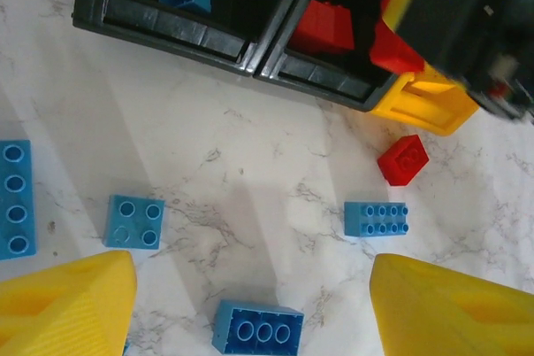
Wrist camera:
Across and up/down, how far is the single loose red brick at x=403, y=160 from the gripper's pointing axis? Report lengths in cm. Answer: Right by 14.6 cm / down by 9.3 cm
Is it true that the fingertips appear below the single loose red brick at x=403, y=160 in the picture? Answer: Yes
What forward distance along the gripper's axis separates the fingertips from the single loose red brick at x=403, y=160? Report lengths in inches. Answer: 9.1 in
